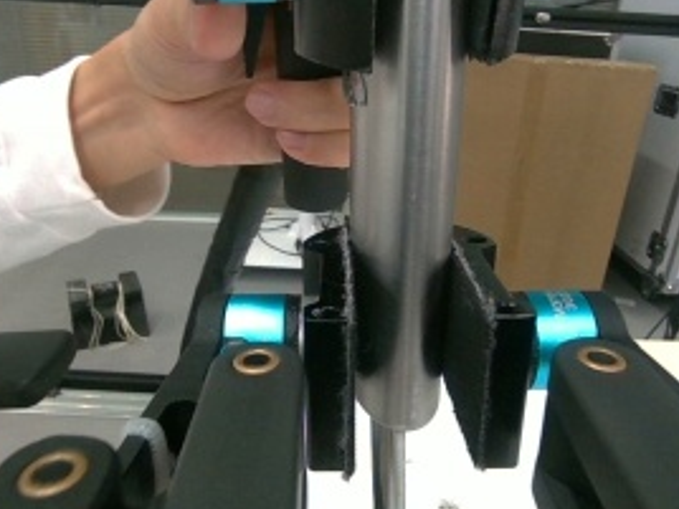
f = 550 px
Input: How far is the point at <105, 31> from me, looking through this camera, in m? Round it. Reply in plain English.
Output: About 2.1 m from the camera.
Input: Guess how far the point at <621, 241> is from the lens. I need it in m. Round it. Reply in plain English.
Output: I'd estimate 2.2 m.
Input: i need the depth for the point at <148, 254>
I need it in m. Round it. Reply in plain English.
Output: Looks like 2.3 m.
